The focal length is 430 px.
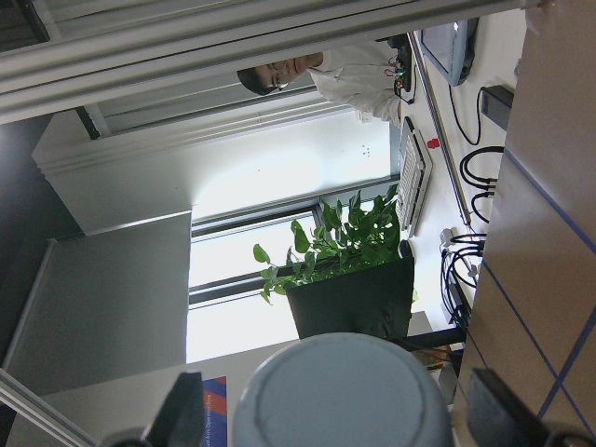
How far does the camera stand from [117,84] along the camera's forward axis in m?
0.45

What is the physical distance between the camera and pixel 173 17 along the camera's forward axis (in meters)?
0.43

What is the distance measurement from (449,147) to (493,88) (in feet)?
0.67

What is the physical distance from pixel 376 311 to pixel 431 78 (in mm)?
598

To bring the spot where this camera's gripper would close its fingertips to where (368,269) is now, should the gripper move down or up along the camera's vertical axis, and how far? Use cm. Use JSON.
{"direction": "down", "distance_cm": 5.1}

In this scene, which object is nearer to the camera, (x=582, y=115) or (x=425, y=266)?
(x=582, y=115)

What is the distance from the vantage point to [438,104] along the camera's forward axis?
3.347ft

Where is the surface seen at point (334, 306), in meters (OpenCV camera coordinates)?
(0.088, 0.210, 1.094)

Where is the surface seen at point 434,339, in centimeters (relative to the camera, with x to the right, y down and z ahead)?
(35.9, 31.0, 115.7)

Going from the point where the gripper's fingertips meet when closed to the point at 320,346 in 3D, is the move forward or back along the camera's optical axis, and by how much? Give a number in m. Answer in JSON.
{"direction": "back", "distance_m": 0.032}

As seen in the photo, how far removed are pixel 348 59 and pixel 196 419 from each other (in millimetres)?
1538

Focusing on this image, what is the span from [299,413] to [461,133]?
91.9 cm

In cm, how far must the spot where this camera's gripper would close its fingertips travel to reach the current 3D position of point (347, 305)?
96.1

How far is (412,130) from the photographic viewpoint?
1.25 metres

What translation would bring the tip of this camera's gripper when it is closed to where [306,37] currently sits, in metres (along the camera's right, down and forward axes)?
(-0.005, -0.250, 0.287)

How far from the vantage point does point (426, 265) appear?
1437 mm

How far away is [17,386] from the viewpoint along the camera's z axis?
0.80 m

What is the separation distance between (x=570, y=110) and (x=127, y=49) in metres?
0.47

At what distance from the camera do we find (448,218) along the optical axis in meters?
1.13

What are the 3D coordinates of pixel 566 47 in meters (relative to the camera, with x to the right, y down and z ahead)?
(0.275, -0.181, 0.444)

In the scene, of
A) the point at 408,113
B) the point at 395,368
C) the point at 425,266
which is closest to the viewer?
the point at 395,368

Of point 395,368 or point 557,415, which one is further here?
point 557,415

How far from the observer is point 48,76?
16.75 inches

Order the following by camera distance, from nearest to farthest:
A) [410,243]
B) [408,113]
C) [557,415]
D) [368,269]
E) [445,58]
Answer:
[557,415] < [445,58] < [368,269] < [408,113] < [410,243]

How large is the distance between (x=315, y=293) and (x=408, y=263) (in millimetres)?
233

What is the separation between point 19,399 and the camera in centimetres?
79.8

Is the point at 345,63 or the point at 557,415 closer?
the point at 557,415
